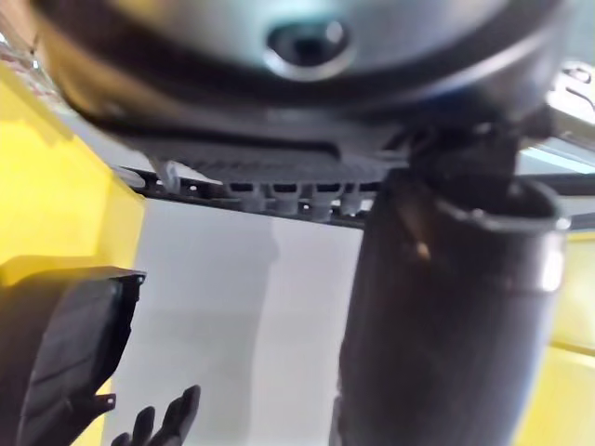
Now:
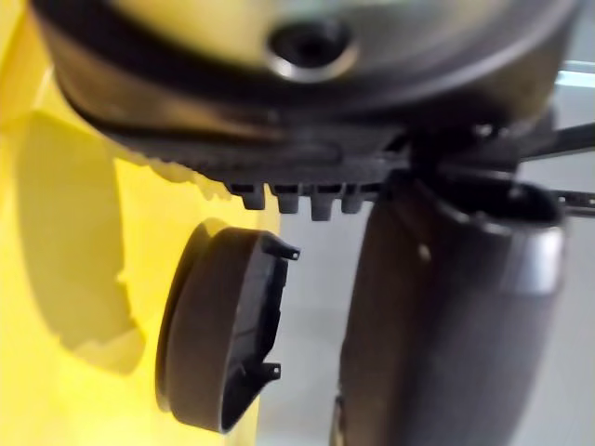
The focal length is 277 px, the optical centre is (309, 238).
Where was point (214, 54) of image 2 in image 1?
moved
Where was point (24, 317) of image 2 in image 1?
out of view
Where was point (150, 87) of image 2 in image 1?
on the gripper
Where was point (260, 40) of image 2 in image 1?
moved
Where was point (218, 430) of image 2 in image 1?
out of view
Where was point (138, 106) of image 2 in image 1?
on the gripper
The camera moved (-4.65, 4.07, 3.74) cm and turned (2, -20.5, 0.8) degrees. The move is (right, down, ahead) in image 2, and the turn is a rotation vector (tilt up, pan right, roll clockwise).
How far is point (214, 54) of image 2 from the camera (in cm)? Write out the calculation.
Same point in image 1: it moved, so can't triangulate
Depth by eye ≈ 4.4 cm
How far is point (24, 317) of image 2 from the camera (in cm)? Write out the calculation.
Same point in image 1: out of view, so can't triangulate
Depth by eye ≈ 8.8 cm
